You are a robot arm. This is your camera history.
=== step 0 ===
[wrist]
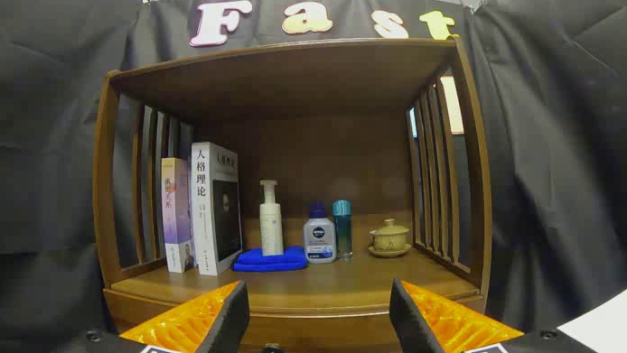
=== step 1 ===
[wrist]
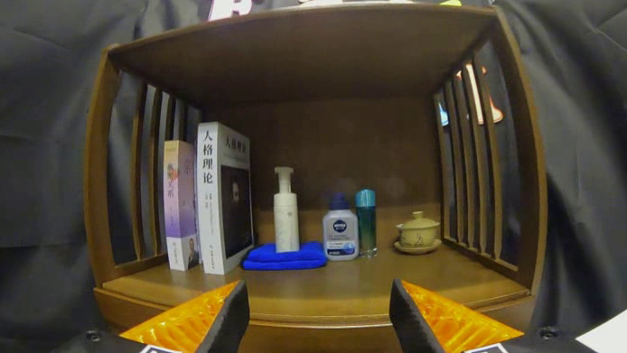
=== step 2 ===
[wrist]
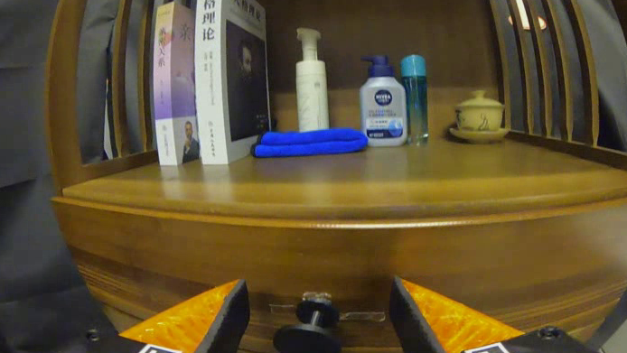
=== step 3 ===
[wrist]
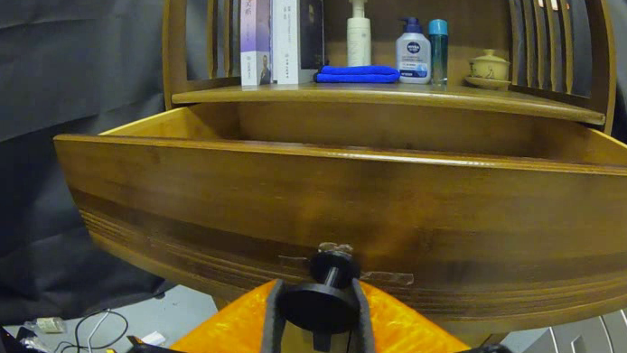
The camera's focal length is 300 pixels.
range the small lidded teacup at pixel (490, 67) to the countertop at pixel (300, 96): 36.1cm.
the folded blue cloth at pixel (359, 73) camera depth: 44.5cm.
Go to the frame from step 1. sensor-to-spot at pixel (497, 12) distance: 27.5cm.
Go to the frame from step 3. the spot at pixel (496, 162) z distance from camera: 11.0cm.
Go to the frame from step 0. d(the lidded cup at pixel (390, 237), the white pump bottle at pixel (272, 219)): 19.9cm.
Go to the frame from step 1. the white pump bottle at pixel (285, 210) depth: 47.6cm.
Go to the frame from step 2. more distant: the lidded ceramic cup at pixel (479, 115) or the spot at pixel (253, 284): The lidded ceramic cup at pixel (479, 115).
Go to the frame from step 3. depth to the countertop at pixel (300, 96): 30.0cm.
